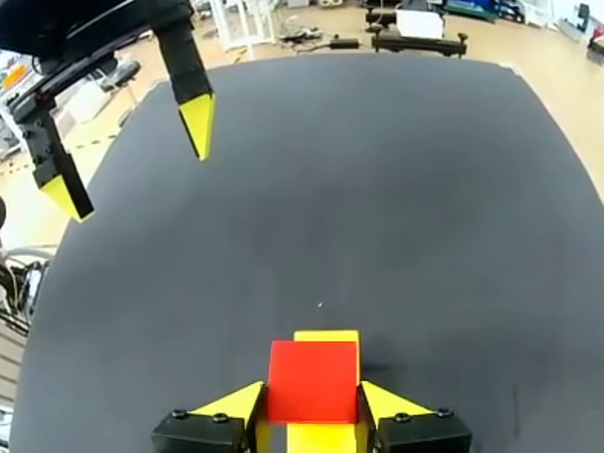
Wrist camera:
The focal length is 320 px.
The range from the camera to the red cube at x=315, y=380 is 0.112 m.
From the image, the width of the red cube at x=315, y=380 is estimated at 0.032 m.
